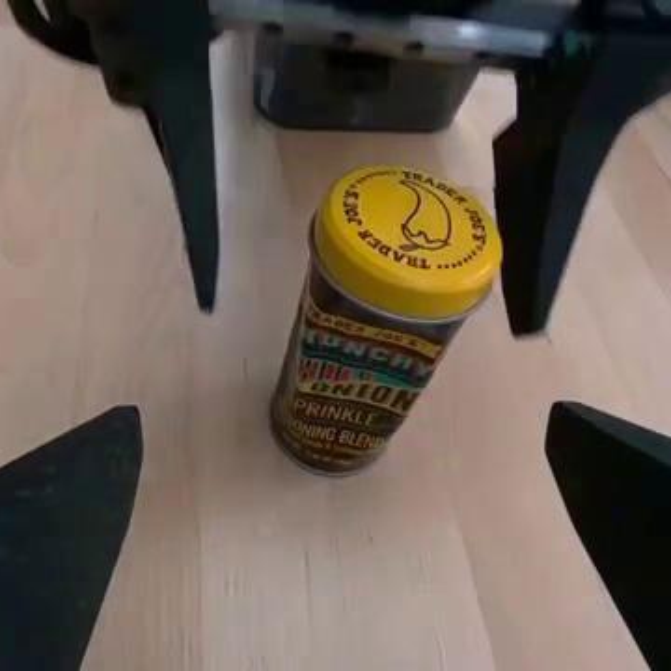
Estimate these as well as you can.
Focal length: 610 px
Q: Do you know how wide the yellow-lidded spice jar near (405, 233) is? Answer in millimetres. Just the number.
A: 42
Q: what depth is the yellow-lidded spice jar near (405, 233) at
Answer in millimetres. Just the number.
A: 148
